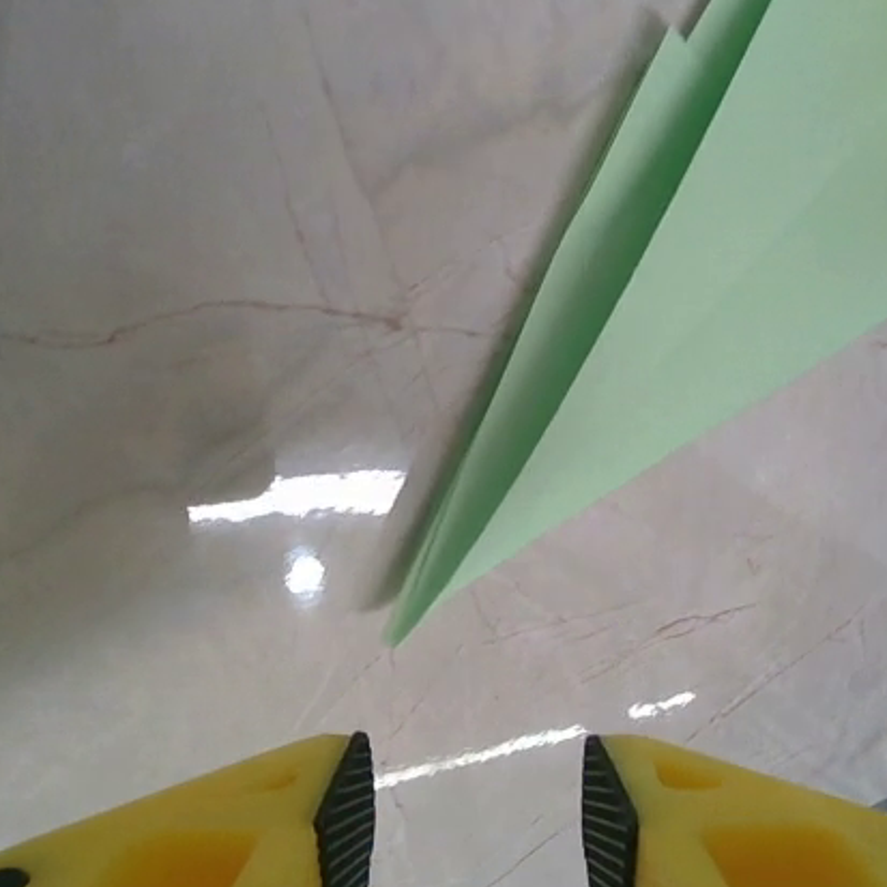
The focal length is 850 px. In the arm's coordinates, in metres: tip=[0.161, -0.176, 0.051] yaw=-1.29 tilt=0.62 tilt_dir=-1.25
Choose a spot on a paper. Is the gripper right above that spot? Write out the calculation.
Paper: at (797, 175)
Where the gripper would land: (316, 611)
Gap right in the image ≈ 0.096 m
Gap up in the image ≈ 0.054 m
Image right, in the arm's axes = (cos(yaw), sin(yaw)) = (cos(-1.29), sin(-1.29)) = (0.277, -0.961)
Image up, in the arm's axes = (-sin(yaw), cos(yaw)) = (0.961, 0.277)
Move = gap right × image right + gap up × image up = 0.096 × (0.277, -0.961) + 0.054 × (0.961, 0.277) = (0.078, -0.077) m
New position = tip + move = (0.161, -0.176) + (0.078, -0.077) = (0.239, -0.253) m
Distance to move = √(0.078² + (-0.077)²) = 0.110 m
Lined up (within 0.02 m)? 0.110 ≥ 0.02, so no
